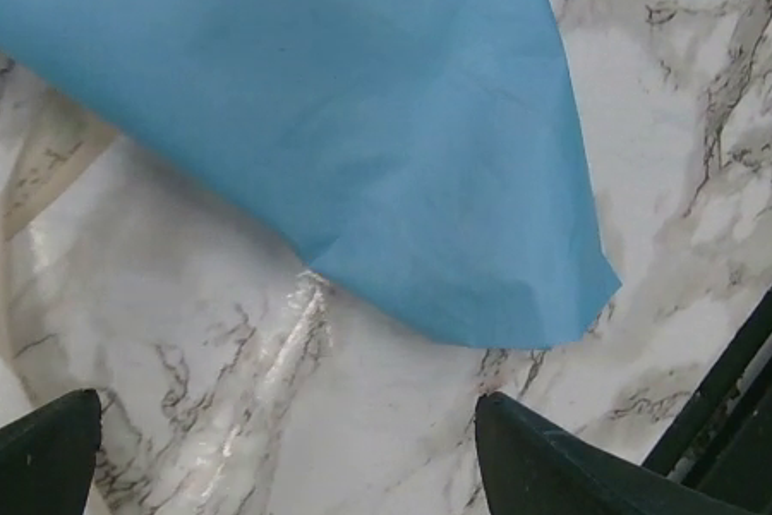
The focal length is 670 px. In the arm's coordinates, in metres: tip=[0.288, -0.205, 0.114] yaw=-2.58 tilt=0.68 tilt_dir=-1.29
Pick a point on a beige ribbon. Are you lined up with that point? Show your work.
Beige ribbon: at (66, 138)
Spot straight below the gripper: (235, 313)
Offset right in the picture ≈ -0.054 m
Offset up in the picture ≈ 0.061 m
Picture right, in the arm's axes = (cos(yaw), sin(yaw)) = (cos(-2.58), sin(-2.58)) = (-0.846, -0.533)
Picture up, in the arm's axes = (-sin(yaw), cos(yaw)) = (0.533, -0.846)
Move = offset right × picture right + offset up × picture up = -0.054 × (-0.846, -0.533) + 0.061 × (0.533, -0.846) = (0.078, -0.023) m
New position = tip + move = (0.288, -0.205) + (0.078, -0.023) = (0.366, -0.228) m
Length of the move = √(0.078² + (-0.023)²) = 0.081 m
Lined up (within 0.02 m)? 0.081 ≥ 0.02, so no
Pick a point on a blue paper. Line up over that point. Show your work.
Blue paper: at (349, 64)
Spot straight below the gripper: (235, 313)
Offset right in the picture ≈ 0.029 m
Offset up in the picture ≈ 0.081 m
Picture right, in the arm's axes = (cos(yaw), sin(yaw)) = (cos(-2.58), sin(-2.58)) = (-0.846, -0.533)
Picture up, in the arm's axes = (-sin(yaw), cos(yaw)) = (0.533, -0.846)
Move = offset right × picture right + offset up × picture up = 0.029 × (-0.846, -0.533) + 0.081 × (0.533, -0.846) = (0.019, -0.084) m
New position = tip + move = (0.288, -0.205) + (0.019, -0.084) = (0.307, -0.289) m
Length of the move = √(0.019² + (-0.084)²) = 0.086 m
Lined up before the move (within 0.02 m)? 0.086 ≥ 0.02, so no
